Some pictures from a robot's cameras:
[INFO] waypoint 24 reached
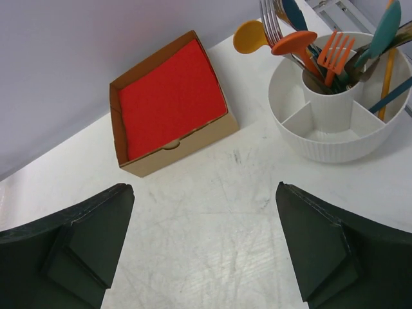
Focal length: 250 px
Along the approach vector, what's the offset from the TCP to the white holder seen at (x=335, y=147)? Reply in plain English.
The white holder seen at (x=335, y=147) is 101mm ahead.
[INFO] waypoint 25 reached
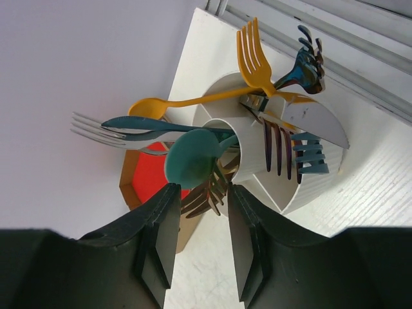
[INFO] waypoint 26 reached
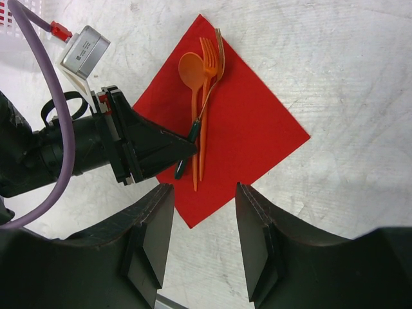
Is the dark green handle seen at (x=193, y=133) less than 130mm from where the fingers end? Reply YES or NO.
NO
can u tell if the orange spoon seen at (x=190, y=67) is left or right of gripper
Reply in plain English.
Left, as far as I can tell.
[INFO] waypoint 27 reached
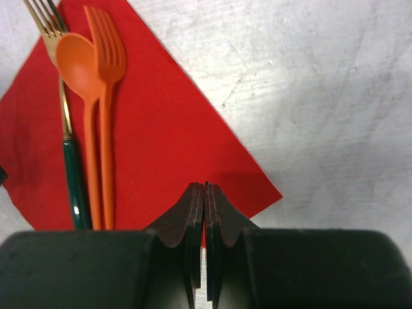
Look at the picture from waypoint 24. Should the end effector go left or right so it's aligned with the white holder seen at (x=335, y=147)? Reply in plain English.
Right, that's it.
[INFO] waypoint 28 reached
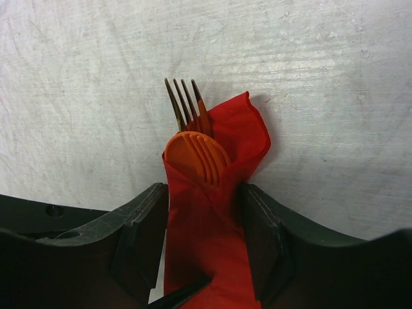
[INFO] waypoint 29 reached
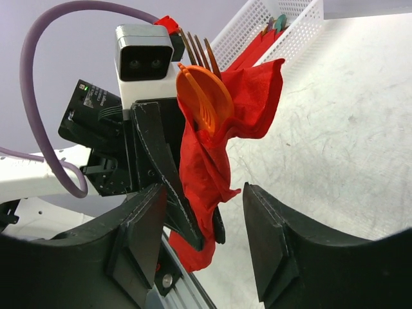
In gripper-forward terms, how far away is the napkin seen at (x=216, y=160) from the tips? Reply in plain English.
13mm in the pointing direction.
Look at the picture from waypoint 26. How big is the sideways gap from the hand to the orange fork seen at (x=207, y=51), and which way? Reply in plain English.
Something like 6mm right.
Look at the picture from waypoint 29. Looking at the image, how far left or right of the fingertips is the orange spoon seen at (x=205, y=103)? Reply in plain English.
3mm right, roughly.
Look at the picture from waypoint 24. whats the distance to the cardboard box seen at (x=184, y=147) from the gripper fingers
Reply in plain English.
It's 280mm.
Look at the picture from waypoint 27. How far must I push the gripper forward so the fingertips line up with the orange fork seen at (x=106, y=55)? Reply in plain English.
70mm from the fingertips.
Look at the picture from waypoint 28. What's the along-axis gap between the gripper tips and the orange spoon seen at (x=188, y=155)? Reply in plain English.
It's 11mm.
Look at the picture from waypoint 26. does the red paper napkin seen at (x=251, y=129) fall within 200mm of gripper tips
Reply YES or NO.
YES
